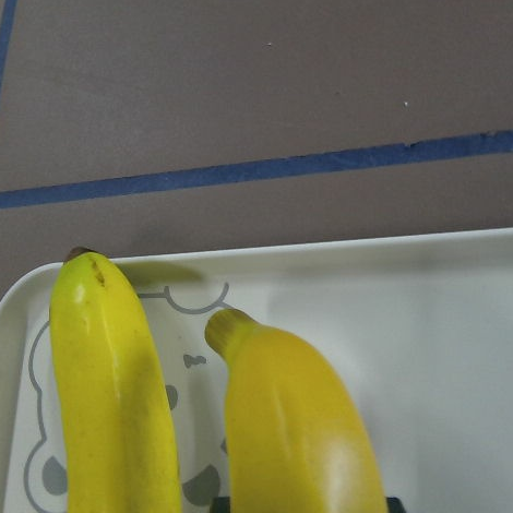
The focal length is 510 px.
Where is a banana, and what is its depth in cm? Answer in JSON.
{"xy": [300, 453], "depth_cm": 12.3}
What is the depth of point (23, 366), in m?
0.242
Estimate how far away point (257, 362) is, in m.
0.146
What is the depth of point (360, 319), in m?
0.201
